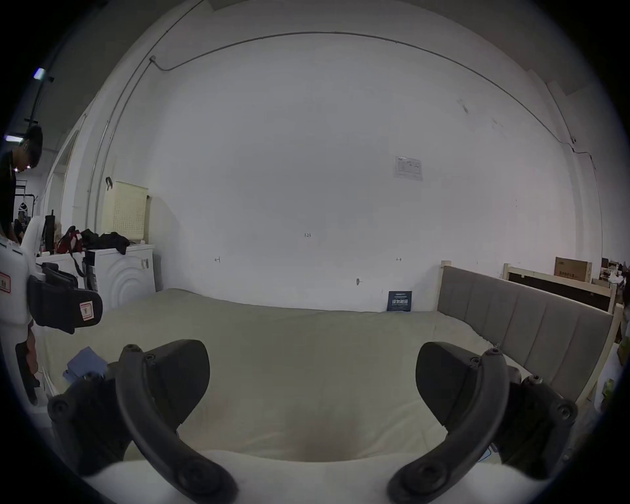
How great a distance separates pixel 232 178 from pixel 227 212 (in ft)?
0.793

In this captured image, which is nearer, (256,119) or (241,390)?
(241,390)

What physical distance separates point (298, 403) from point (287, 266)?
2.821 ft

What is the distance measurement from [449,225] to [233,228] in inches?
60.13

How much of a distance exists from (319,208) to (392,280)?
2.190ft

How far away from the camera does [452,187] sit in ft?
3.582

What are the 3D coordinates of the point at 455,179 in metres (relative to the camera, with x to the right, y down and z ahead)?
(1.071, -0.554, 1.085)

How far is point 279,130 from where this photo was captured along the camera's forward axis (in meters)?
1.127

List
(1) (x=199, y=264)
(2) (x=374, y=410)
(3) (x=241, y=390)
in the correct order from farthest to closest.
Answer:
(1) (x=199, y=264) → (3) (x=241, y=390) → (2) (x=374, y=410)

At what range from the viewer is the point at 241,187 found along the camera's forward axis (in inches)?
45.96

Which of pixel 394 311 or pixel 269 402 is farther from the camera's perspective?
pixel 394 311

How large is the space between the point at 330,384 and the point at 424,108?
1.889 meters

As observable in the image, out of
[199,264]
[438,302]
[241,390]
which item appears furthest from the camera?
[199,264]

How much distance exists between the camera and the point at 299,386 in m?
0.464

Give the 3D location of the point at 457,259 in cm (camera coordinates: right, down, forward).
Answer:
(105.7, 5.4, 112.4)

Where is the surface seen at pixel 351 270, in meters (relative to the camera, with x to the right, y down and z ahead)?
(0.234, 0.115, 1.168)

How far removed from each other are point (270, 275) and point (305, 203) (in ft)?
1.690

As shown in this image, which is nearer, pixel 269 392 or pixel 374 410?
pixel 374 410

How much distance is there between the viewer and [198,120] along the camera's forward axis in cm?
114.2

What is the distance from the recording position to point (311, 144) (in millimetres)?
1126

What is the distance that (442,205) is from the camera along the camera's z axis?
1.108 m

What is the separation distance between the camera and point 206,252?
1210mm

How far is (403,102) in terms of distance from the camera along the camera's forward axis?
1.058m
